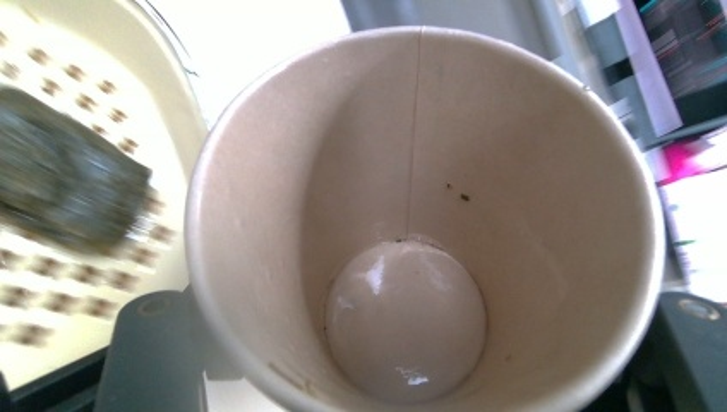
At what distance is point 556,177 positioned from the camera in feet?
0.312

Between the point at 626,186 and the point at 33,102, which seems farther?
the point at 33,102

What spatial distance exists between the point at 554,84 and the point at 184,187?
14.5cm

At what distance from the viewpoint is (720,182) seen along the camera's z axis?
1006 mm

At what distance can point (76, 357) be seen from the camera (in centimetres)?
12.3

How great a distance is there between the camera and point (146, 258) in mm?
144

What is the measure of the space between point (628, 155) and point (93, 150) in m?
0.166

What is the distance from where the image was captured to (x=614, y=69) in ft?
3.648

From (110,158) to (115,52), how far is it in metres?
0.044

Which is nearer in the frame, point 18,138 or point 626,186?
point 626,186

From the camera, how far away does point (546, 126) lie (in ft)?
0.310

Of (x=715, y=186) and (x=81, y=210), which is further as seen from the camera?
(x=715, y=186)

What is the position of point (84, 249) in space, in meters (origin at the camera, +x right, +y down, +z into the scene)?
(-0.098, 0.016, 0.130)

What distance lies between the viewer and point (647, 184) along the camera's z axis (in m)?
0.072

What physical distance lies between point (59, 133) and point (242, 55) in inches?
8.79

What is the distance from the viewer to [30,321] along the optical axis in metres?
0.116

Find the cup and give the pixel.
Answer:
[420, 213]

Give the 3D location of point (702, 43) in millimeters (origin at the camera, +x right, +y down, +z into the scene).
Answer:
(906, -431, 991)
